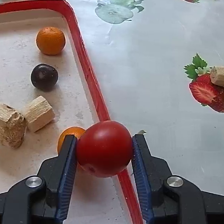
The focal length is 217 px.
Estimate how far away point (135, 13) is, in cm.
33.9
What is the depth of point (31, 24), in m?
0.288
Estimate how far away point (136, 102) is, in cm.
23.2
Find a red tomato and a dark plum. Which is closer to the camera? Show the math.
Red tomato: pixel (104, 153), depth: about 10.5 cm
Dark plum: pixel (43, 77), depth: about 21.1 cm
Depths: 10.5 < 21.1
Answer: red tomato
